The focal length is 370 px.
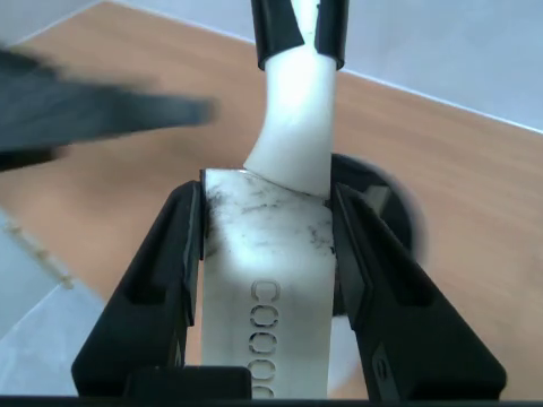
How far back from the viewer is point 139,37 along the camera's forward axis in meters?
0.902

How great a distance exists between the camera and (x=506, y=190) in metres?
0.535

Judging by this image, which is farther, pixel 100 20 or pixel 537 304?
pixel 100 20

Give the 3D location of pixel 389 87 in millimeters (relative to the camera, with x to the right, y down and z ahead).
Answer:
(213, -211, 690)

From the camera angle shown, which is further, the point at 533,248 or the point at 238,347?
the point at 533,248

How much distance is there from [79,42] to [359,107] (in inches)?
28.97

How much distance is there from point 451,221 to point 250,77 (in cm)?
46.5

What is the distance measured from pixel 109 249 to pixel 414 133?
0.500 meters

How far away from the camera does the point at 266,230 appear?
14.9cm

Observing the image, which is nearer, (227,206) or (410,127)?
(227,206)

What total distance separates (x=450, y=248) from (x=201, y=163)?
370 mm

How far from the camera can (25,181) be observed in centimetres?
57.8

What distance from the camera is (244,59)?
79.9cm

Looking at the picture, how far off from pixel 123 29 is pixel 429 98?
768mm

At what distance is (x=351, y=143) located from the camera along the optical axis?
1.957ft

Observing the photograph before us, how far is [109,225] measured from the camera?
0.511 m

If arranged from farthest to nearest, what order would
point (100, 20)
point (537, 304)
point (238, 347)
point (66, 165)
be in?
point (100, 20) → point (66, 165) → point (537, 304) → point (238, 347)

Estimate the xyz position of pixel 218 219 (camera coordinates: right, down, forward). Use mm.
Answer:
(-22, 7, 153)

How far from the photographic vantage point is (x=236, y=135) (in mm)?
630

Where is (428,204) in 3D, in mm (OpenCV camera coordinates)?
(211, 1, 521)

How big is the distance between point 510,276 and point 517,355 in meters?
0.094

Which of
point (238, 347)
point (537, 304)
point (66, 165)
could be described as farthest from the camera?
point (66, 165)

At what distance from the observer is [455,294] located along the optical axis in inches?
17.17
